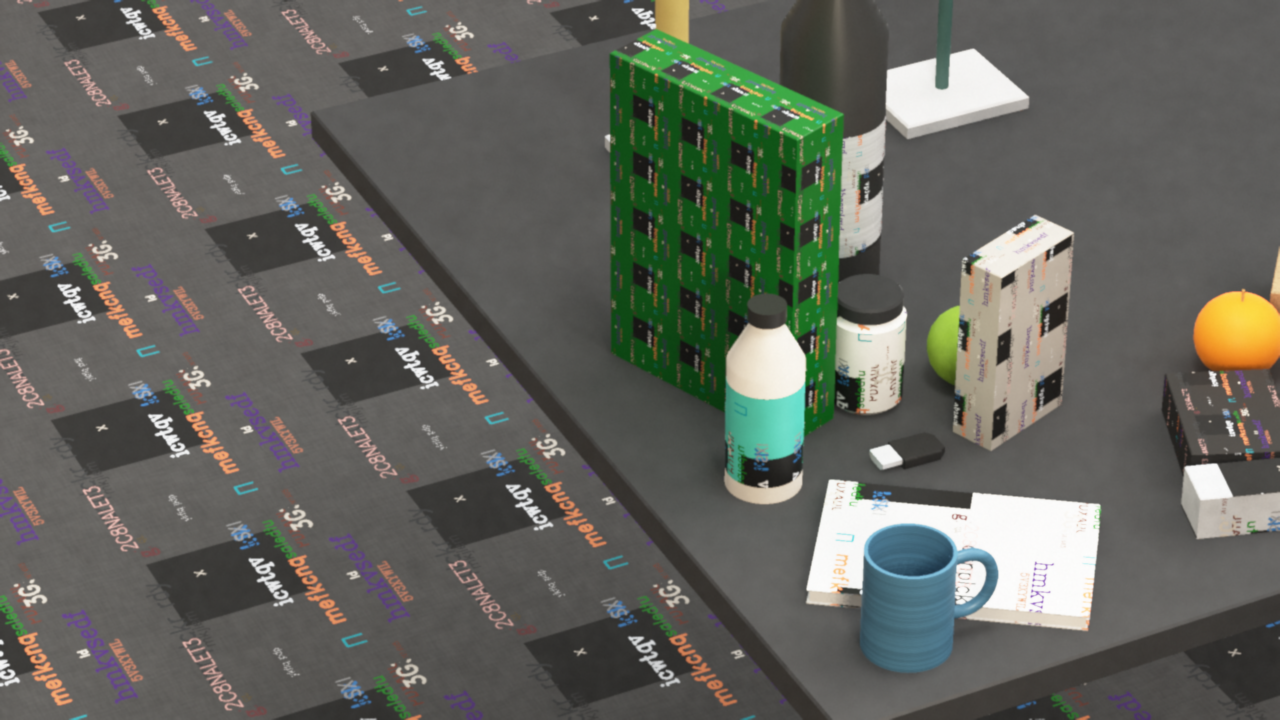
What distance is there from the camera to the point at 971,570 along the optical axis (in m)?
2.969

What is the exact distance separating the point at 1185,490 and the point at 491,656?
3.924ft

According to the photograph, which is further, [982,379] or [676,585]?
[676,585]

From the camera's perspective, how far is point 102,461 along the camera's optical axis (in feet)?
14.306

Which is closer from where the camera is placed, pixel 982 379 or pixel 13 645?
pixel 982 379

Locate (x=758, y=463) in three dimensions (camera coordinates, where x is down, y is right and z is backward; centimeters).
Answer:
(7.9, 9.1, -304.1)

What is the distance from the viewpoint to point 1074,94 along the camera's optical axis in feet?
11.769

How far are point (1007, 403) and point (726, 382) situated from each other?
23.6 centimetres

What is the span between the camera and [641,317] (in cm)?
318.7

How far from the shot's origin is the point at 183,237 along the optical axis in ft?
15.572

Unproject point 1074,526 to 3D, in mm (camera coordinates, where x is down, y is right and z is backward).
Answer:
(127, 331, -3016)

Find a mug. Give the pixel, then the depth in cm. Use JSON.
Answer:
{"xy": [915, 595], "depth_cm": 284.8}

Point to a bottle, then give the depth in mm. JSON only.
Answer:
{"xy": [764, 406], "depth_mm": 3011}

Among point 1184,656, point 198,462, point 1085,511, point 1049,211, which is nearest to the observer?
point 1085,511

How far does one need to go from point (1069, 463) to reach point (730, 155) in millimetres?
366

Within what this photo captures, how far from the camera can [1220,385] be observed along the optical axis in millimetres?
3132

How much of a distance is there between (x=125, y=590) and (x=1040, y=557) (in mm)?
1455

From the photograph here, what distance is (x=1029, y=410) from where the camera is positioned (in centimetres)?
314.0

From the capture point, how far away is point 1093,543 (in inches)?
118.01
